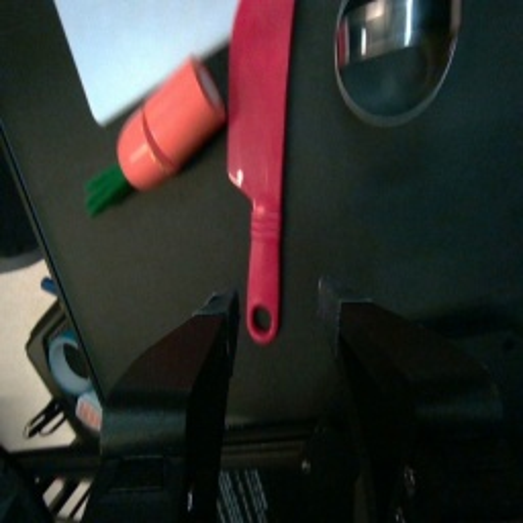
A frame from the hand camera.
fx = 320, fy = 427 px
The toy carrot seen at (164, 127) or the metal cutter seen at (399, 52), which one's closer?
metal cutter

